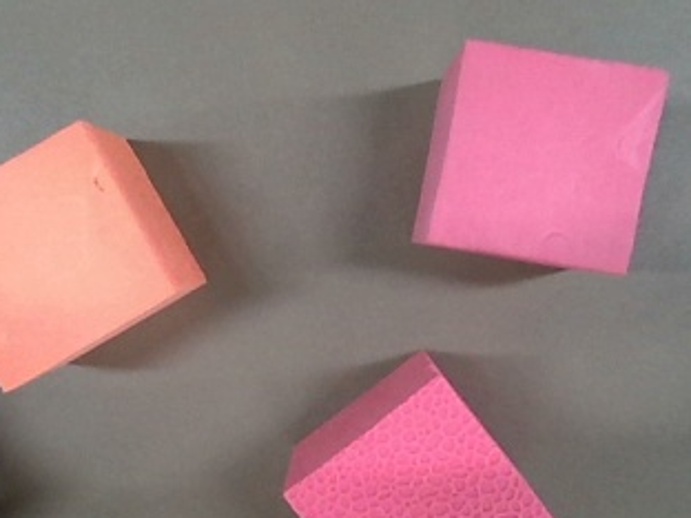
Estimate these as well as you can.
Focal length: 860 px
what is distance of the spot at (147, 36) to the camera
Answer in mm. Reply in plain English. I'd say 311 mm.
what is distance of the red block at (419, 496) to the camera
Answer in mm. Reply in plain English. I'd say 253 mm.
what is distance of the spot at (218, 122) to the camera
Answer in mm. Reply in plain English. I'd say 312 mm.
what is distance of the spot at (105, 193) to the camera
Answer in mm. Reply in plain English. I'd say 253 mm.
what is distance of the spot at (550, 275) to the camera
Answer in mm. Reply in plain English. I'd say 314 mm.
